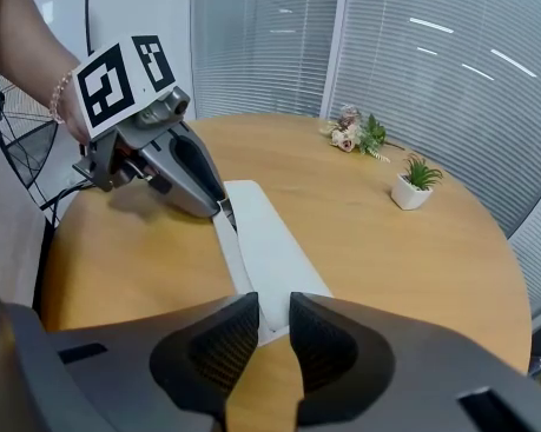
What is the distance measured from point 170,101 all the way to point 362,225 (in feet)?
0.921

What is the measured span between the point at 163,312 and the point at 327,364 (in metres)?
0.139

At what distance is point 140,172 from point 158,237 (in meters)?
0.081

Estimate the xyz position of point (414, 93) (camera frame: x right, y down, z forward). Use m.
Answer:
(0.574, -0.476, 0.492)

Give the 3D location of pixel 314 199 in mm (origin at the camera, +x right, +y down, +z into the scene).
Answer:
(68, -25, 272)

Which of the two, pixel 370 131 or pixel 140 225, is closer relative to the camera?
pixel 140 225

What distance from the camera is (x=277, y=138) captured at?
467mm

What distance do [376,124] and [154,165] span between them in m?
0.544

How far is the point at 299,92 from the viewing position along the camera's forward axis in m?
0.784

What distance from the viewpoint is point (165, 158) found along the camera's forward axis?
0.495ft

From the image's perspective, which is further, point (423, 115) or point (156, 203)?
point (423, 115)

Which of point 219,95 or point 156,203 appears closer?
point 156,203

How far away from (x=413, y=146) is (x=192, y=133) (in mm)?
839

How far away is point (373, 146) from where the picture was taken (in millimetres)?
435

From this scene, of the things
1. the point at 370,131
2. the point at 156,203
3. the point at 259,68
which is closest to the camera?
the point at 156,203

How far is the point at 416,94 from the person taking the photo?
48.8cm

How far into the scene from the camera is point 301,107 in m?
0.830

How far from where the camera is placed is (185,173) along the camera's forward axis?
17.1 centimetres

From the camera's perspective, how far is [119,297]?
135 mm

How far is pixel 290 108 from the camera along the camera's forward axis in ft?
2.850

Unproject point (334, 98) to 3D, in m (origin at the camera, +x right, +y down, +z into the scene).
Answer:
(0.300, -0.549, 0.703)

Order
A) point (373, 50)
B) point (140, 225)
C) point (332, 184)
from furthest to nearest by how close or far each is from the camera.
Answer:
point (373, 50)
point (332, 184)
point (140, 225)

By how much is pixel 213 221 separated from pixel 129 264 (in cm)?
10.8
